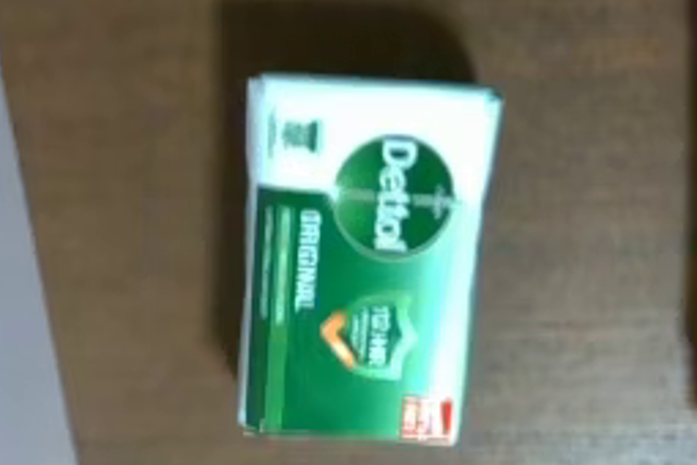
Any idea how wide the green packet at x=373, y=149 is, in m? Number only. 0.052
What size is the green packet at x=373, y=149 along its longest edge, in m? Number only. 0.085
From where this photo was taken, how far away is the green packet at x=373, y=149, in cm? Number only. 19.8
